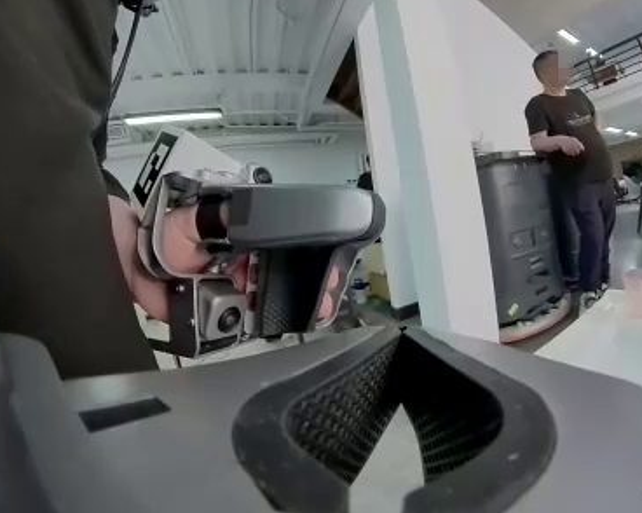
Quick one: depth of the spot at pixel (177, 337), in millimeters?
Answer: 176
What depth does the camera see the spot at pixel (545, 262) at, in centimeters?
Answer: 111.2
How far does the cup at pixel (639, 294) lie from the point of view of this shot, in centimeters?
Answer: 29.9
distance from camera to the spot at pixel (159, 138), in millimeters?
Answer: 187
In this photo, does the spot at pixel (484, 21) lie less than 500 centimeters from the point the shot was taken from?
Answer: Yep.
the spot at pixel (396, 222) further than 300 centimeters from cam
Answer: Nope.
